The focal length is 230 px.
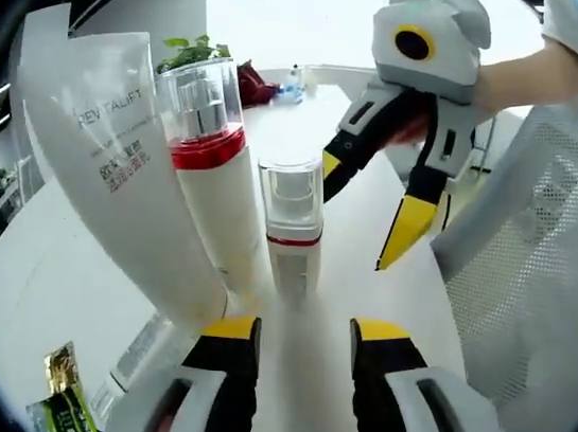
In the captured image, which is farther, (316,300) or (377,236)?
(377,236)

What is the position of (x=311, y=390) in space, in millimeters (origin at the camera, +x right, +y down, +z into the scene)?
(13, 115, 115)

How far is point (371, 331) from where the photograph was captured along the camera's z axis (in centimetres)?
8.3

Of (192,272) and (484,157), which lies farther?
(484,157)

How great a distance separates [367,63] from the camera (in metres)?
1.74

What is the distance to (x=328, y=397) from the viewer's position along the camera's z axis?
0.11 metres

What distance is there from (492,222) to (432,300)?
0.10 m

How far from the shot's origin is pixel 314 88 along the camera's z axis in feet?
3.59

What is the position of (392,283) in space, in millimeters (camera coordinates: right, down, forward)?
(92, 60, 178)

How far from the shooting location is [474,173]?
1919mm

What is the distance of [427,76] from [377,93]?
4.6cm

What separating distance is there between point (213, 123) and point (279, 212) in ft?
0.18

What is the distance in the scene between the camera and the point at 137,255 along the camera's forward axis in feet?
0.22

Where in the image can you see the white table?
[42,281]

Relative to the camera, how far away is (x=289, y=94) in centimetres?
77.9

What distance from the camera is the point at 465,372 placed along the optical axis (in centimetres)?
9.9

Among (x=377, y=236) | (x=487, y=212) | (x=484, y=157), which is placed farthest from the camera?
(x=484, y=157)

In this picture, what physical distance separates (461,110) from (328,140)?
14.14 inches
